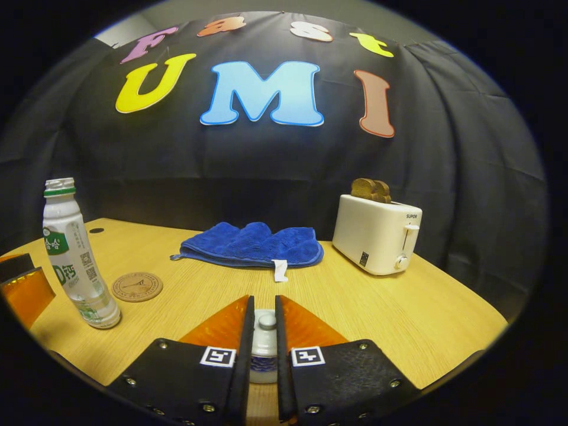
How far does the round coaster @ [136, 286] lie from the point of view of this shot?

About 20.5 cm from the camera.

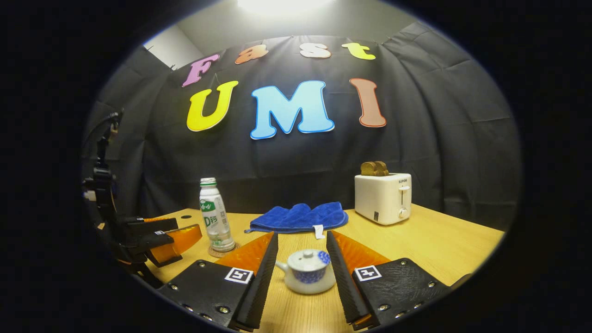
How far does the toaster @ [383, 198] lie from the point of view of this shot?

About 36.2 cm from the camera.

